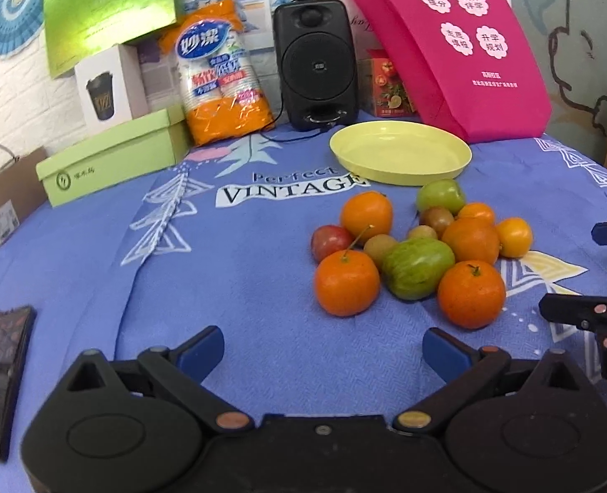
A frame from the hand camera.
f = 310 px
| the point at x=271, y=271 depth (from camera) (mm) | 229 |
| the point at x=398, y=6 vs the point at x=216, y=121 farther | point at x=216, y=121 |
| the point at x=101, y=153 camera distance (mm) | 411 |
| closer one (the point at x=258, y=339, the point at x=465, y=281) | point at x=465, y=281 |
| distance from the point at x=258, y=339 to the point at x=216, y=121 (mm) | 424 |
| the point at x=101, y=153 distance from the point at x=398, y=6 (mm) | 528 |
